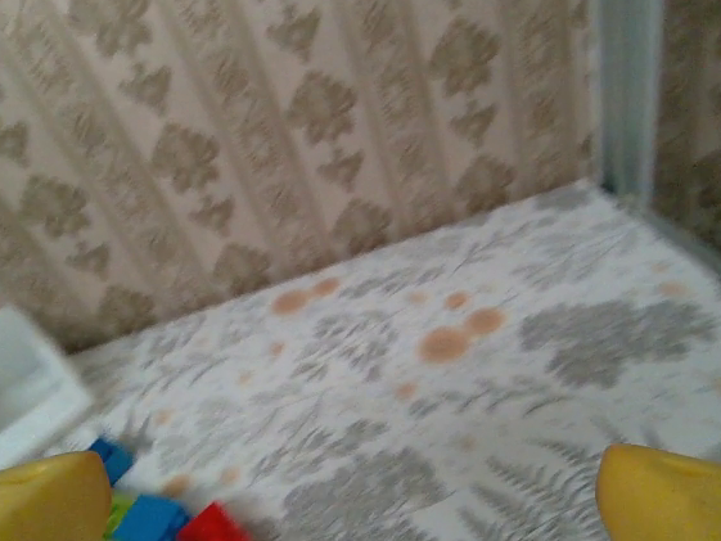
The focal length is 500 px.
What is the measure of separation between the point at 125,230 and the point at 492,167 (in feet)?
1.291

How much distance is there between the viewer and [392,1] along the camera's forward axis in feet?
1.453

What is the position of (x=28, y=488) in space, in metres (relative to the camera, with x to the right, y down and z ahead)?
(-0.050, 0.033, 0.073)

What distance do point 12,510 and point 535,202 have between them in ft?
1.772

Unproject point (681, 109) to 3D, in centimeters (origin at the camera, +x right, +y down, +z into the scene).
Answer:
(28.6, -14.3, 45.3)

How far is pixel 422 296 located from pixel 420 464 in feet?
0.573

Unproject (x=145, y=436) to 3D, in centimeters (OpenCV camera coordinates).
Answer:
(-18.5, 14.3, 42.2)

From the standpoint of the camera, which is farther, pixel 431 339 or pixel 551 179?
pixel 551 179

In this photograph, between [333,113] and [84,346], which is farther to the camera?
[84,346]

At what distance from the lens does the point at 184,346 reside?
513mm

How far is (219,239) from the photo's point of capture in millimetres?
536

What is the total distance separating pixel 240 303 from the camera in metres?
0.546

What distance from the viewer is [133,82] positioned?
44.2 cm

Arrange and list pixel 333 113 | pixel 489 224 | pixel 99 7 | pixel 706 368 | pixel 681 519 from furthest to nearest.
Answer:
pixel 489 224
pixel 333 113
pixel 99 7
pixel 706 368
pixel 681 519

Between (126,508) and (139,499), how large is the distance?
21 millimetres

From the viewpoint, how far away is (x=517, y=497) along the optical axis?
29.6 centimetres

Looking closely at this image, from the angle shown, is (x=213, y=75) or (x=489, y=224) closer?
(x=213, y=75)

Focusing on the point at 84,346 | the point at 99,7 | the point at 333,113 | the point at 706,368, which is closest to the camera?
the point at 706,368

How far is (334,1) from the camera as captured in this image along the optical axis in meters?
0.435

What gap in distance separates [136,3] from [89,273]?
275mm

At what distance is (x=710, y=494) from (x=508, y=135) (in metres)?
0.500

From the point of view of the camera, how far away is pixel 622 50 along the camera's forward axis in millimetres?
469

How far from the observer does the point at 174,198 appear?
505mm
